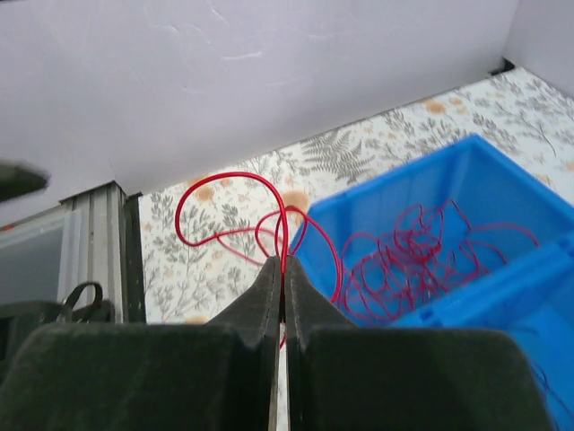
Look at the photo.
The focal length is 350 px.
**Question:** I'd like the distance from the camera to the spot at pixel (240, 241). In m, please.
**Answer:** Close to 0.483 m.

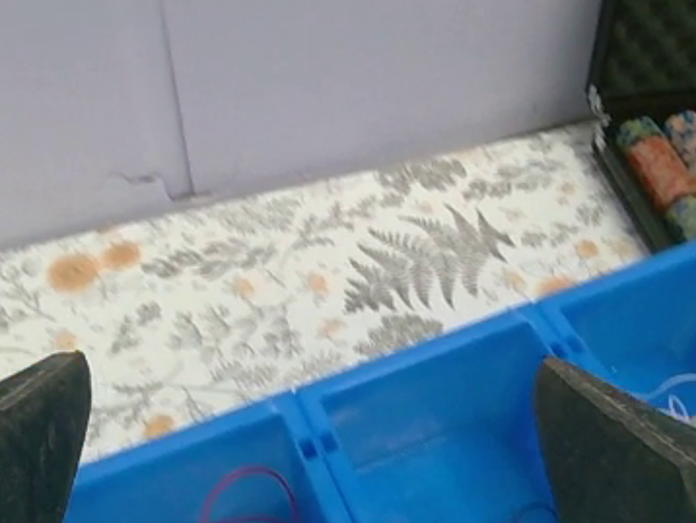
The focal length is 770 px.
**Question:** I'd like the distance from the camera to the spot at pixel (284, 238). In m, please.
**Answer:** Close to 0.629 m.

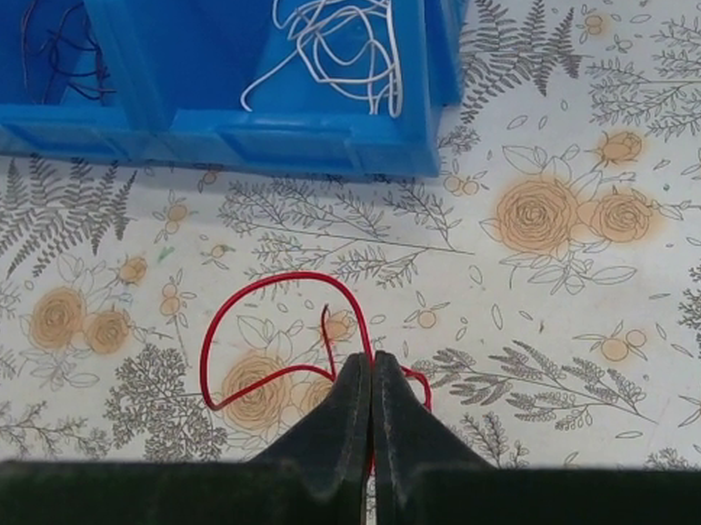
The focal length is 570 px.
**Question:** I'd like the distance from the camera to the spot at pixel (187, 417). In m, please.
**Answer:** Close to 0.305 m.

